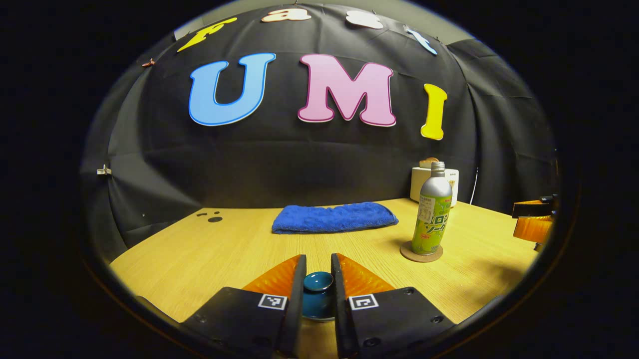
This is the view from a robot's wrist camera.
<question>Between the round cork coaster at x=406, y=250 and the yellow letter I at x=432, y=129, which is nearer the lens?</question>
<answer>the round cork coaster</answer>
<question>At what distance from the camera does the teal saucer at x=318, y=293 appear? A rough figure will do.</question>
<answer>around 9 cm</answer>
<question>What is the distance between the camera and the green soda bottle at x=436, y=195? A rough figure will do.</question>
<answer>around 21 cm</answer>
